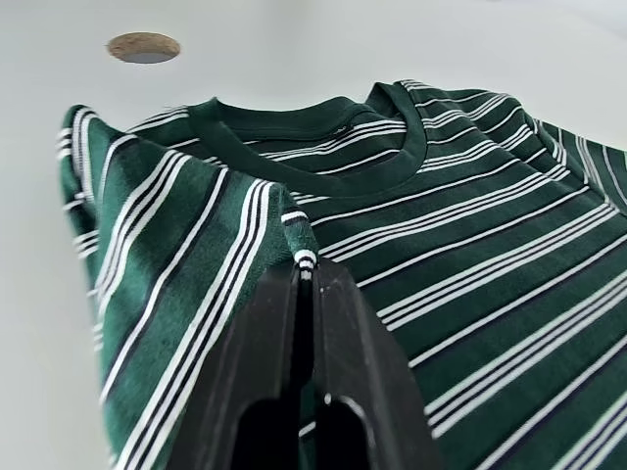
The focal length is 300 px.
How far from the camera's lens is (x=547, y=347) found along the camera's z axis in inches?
5.48

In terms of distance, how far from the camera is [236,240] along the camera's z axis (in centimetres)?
11.2

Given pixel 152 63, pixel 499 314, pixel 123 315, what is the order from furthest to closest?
pixel 152 63 → pixel 499 314 → pixel 123 315

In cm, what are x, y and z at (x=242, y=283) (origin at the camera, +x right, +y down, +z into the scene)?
(-2.6, 1.1, 10.3)

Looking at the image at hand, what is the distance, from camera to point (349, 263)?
13.9cm

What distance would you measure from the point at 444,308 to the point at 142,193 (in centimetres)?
13.7

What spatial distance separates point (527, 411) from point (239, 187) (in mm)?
154

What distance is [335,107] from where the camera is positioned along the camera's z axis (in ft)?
0.638

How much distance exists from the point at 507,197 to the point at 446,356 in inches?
4.72

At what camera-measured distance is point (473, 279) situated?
0.148 metres

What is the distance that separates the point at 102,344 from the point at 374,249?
116 mm

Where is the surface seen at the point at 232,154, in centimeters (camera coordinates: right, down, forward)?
(-4.4, -5.2, 15.9)

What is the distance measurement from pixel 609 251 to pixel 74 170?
11.37 inches

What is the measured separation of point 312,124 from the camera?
18.5 cm

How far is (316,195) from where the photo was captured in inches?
6.20

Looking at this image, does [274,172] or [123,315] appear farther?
[274,172]

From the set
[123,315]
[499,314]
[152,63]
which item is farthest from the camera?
[152,63]

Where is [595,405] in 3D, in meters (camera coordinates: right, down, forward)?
(0.125, 0.069, 0.130)

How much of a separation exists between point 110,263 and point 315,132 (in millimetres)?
131

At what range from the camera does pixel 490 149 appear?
209mm

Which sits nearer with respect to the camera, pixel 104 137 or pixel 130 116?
pixel 104 137

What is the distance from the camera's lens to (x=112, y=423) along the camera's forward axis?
9.0 cm

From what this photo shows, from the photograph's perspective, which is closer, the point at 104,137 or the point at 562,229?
the point at 104,137
